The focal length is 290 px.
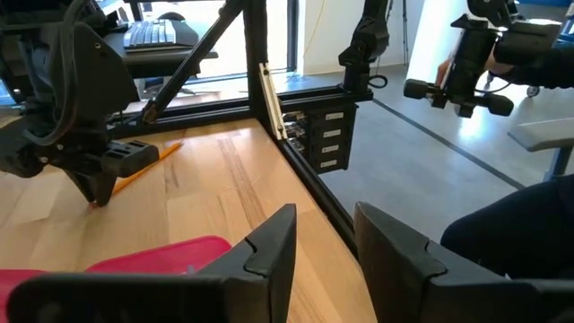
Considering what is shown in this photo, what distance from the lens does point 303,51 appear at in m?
3.371

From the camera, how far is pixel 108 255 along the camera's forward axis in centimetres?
32.2

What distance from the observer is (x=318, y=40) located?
3.290m

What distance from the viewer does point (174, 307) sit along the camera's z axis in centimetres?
3.6

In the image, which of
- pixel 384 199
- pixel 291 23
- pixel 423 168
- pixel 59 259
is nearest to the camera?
pixel 59 259

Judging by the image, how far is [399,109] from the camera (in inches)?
109.83

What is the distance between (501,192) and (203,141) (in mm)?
1926

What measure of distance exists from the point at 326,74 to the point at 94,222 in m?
3.400

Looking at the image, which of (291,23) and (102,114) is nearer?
(102,114)

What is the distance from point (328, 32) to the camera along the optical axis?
323.5 centimetres

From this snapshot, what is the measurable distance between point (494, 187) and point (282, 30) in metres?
2.685

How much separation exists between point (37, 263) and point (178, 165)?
0.212 meters

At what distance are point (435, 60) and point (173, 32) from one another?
2.800 meters

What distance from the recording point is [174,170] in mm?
459

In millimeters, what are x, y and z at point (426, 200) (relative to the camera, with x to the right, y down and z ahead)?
(802, 208, 1693)

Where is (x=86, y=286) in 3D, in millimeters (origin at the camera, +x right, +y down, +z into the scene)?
(-25, 15, 36)

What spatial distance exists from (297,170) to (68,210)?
0.320 metres

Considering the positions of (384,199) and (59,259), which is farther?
(384,199)

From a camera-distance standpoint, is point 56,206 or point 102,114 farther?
point 56,206

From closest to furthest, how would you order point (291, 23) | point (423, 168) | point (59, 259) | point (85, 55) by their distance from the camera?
point (85, 55) → point (59, 259) → point (423, 168) → point (291, 23)

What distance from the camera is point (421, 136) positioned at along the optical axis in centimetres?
235.2

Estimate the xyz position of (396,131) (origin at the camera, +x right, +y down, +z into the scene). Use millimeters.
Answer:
(897, -280, 2422)

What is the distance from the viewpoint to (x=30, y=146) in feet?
0.933
